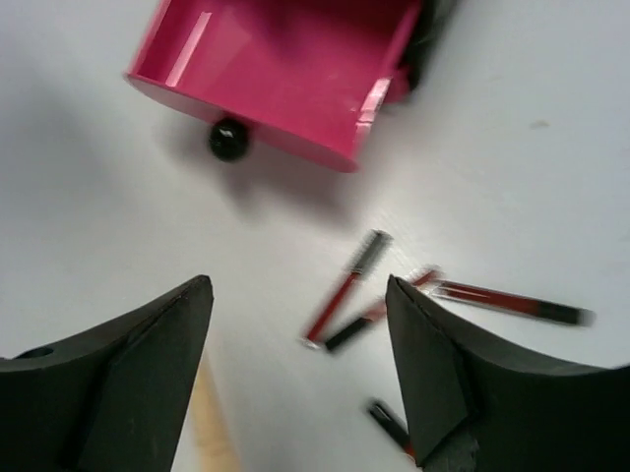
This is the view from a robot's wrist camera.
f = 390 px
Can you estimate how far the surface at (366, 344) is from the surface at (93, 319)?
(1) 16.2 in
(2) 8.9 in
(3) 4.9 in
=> 2
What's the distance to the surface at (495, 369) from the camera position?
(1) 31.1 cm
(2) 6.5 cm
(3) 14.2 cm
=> 2
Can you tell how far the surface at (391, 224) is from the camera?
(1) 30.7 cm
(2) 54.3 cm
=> 1
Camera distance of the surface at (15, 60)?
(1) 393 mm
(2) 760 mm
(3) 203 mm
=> 1
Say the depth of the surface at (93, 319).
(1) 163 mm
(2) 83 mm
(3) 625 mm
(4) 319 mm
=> 4
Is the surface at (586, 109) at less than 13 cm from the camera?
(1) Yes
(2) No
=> 2
